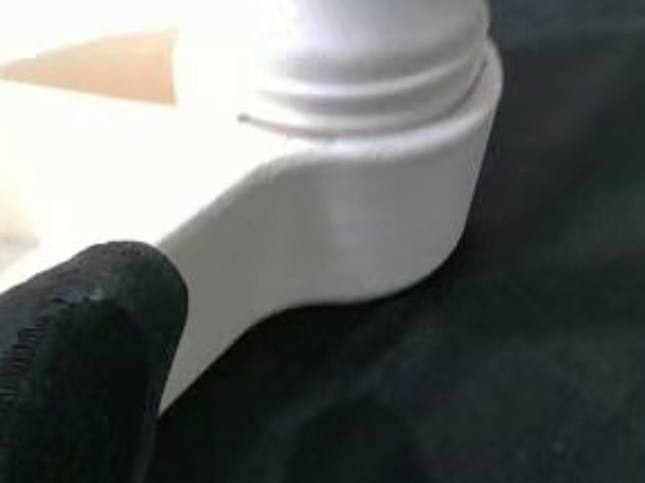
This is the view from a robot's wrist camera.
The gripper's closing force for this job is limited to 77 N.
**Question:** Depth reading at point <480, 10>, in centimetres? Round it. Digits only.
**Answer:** 14

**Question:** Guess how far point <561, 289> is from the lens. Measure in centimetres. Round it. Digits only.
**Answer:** 18

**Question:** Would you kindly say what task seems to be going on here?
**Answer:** It looks like a cylindrical piece is being fitted to the corner of a white part, as in an assembly job.

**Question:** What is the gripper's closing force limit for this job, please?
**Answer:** 77 N

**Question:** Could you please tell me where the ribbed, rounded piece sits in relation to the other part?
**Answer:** The ribbed, rounded piece sits on the rounded corner of the white part.

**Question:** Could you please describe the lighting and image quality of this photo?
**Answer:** The photo is somewhat soft and grainy, with the upper left badly overexposed and the background very dark.

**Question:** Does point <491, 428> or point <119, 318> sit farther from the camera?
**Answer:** point <491, 428>

